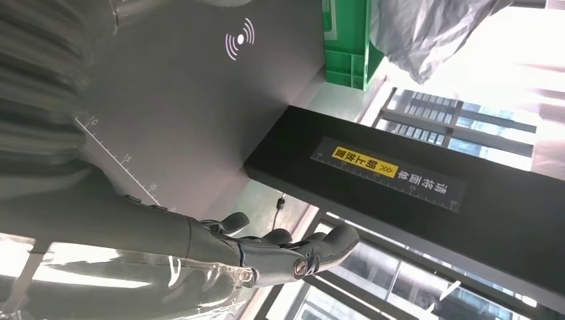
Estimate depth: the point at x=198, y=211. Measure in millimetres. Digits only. 353
